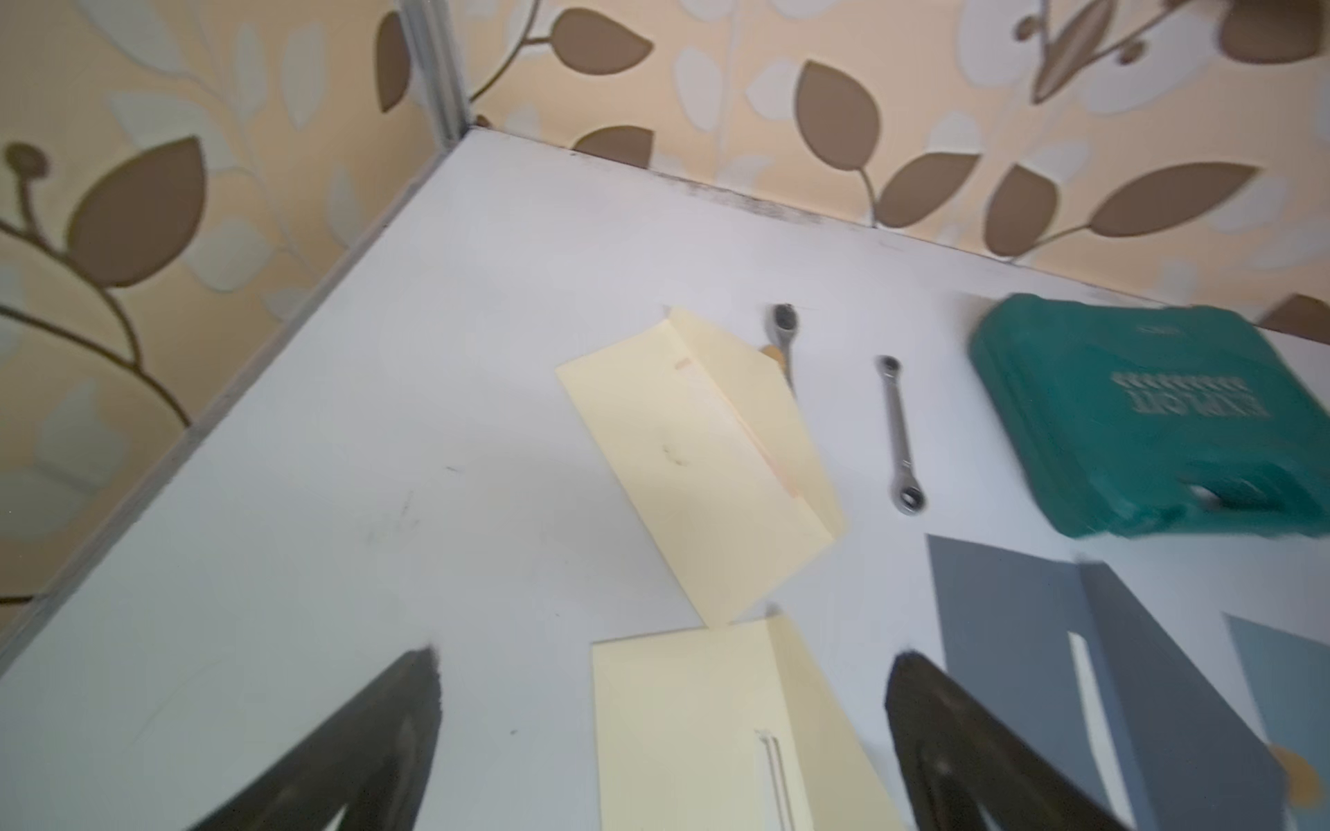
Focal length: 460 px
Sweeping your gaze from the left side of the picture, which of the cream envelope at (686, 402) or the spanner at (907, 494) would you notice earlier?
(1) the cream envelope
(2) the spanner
(1) the cream envelope
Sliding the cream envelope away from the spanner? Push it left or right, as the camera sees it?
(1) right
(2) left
(2) left
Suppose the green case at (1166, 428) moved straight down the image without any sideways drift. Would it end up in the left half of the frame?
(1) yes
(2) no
(2) no
